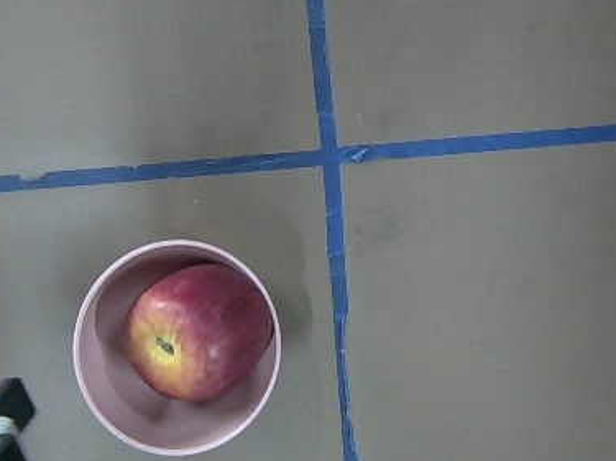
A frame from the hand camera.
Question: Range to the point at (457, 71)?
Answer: Around 448 millimeters.

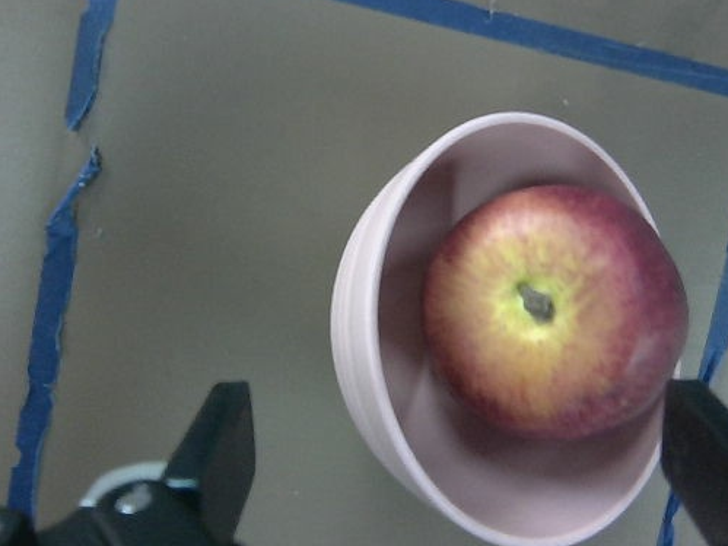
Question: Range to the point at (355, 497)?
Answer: Around 255 millimeters.

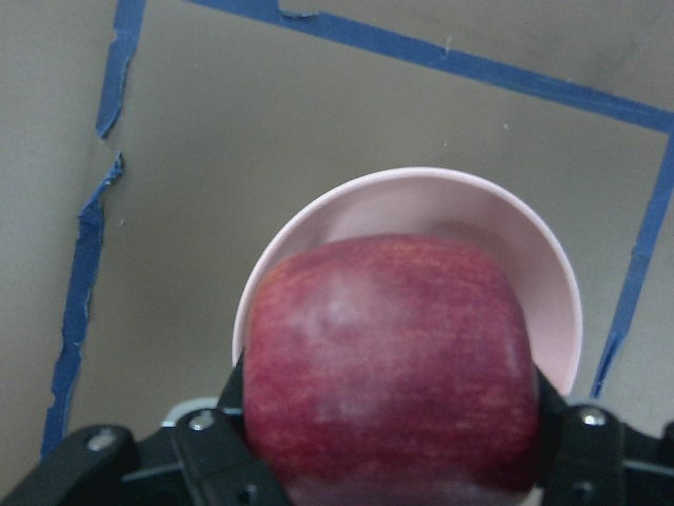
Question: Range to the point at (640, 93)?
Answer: Around 223 millimeters.

